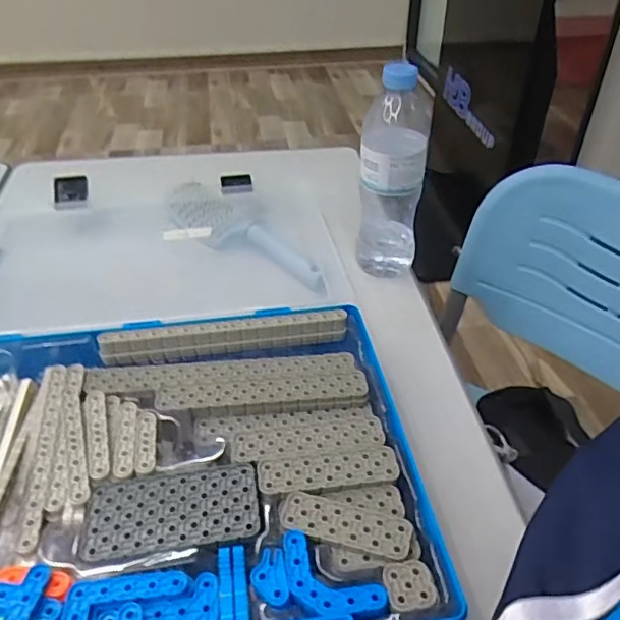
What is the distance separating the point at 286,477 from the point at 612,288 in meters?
0.527

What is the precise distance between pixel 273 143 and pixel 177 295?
1.872m

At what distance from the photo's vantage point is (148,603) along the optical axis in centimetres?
31.4

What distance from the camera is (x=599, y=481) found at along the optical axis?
0.257 metres

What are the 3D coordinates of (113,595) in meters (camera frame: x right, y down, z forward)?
(-0.105, 0.153, 0.315)

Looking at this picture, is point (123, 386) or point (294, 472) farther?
point (123, 386)

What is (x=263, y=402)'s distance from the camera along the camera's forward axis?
0.419m

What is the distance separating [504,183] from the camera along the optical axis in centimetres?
73.4

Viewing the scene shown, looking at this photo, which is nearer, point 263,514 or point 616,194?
point 263,514

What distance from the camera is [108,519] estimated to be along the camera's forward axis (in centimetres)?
34.8

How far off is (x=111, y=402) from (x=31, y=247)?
33.6 centimetres

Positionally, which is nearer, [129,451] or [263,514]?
[263,514]

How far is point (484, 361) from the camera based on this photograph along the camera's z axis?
4.628 ft

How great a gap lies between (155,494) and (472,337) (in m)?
1.134

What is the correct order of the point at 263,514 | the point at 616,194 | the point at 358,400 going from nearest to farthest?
the point at 263,514
the point at 358,400
the point at 616,194

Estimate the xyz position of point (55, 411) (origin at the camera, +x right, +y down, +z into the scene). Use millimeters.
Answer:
(-180, 72, 416)

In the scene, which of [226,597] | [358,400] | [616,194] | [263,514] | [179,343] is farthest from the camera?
[616,194]

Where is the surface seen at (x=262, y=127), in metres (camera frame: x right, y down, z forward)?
(-0.208, -0.791, 2.543)

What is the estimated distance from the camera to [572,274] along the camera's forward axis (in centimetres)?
73.8

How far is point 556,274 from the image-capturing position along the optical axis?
751mm

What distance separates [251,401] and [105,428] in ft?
0.332

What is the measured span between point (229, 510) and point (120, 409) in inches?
4.73

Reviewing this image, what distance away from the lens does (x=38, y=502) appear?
1.191 feet
